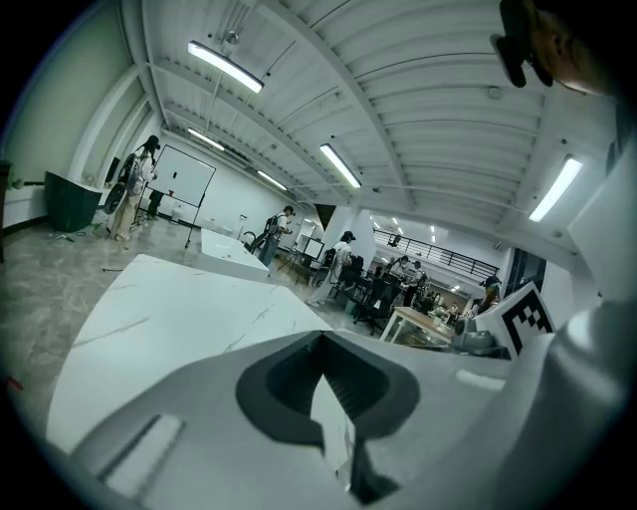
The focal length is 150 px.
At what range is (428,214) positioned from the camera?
2.705m

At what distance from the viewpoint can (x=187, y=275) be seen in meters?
0.427

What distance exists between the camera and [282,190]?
487.6 cm

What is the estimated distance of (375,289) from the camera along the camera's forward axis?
2.627 m

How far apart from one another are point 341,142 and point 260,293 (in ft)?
9.022

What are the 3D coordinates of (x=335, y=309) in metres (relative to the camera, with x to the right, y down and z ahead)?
(0.329, 1.151, 3.099)

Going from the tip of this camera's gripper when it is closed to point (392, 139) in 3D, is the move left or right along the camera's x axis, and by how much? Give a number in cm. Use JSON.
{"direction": "right", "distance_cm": 101.4}

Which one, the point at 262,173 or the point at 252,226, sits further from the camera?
the point at 252,226

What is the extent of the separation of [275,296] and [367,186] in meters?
3.415

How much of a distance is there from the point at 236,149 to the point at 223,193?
56.34 inches

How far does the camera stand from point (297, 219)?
4872 millimetres

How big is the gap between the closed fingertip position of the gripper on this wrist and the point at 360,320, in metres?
3.182

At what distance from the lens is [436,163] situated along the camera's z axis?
5.480ft

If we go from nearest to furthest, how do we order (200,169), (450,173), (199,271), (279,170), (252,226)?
(199,271)
(450,173)
(200,169)
(279,170)
(252,226)

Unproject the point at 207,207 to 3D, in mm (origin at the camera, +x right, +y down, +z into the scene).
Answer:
(-3574, -1520, 3972)

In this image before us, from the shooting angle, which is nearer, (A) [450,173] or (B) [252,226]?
(A) [450,173]

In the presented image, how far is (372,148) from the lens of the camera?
2074mm

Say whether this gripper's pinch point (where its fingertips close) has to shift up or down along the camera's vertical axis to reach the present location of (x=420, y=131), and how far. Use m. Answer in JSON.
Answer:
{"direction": "up", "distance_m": 1.593}

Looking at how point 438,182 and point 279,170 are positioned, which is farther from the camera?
point 279,170

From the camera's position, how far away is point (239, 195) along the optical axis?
14.504 ft

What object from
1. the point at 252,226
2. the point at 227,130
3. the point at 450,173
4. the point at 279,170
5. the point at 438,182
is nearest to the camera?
the point at 450,173

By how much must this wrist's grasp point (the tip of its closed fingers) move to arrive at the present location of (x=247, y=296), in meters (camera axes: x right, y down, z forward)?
(-0.287, 0.102, 0.418)

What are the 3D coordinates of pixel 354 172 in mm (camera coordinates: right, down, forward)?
(747, -1811, 2988)

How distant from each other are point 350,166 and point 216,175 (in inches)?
162.92

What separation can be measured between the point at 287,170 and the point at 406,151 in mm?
3537

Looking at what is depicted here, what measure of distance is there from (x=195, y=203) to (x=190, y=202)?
0.348ft

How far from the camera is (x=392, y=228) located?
480.8cm
